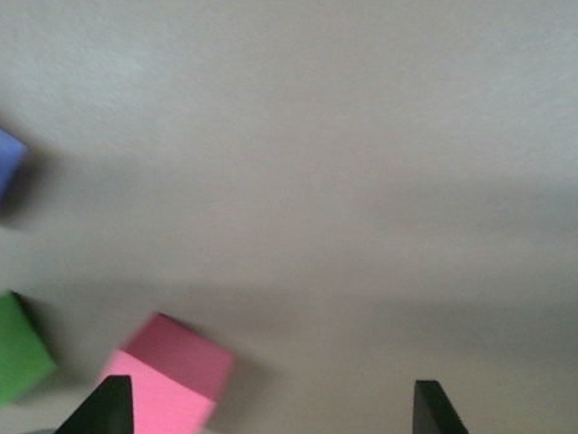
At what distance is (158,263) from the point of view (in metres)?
0.311

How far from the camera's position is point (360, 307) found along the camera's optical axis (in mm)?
303

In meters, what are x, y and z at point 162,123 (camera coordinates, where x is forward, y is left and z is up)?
(0.295, 0.077, 0.057)

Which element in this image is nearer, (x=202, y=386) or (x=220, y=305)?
(x=202, y=386)

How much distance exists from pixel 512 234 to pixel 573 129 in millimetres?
70

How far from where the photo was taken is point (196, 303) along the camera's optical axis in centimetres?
31.3

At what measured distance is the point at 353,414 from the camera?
0.315 metres

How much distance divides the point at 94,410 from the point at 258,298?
184 millimetres

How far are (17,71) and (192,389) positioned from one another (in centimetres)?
22.0

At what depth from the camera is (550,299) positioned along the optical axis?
0.951 ft

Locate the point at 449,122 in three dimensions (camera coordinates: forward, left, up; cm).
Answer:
(27.9, -9.5, 5.6)

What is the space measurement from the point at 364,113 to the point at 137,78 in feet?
0.457

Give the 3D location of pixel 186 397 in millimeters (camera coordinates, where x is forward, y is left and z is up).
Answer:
(259, 56, -99)

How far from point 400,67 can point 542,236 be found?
0.134 meters

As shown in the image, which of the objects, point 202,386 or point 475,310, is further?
point 475,310

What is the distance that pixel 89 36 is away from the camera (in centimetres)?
29.1

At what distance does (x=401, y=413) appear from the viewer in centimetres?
31.2

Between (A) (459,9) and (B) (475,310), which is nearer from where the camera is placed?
(A) (459,9)

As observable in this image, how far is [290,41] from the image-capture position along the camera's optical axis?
0.280 m

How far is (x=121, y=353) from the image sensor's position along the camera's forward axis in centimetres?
25.8

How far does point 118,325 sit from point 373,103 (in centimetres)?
21.8
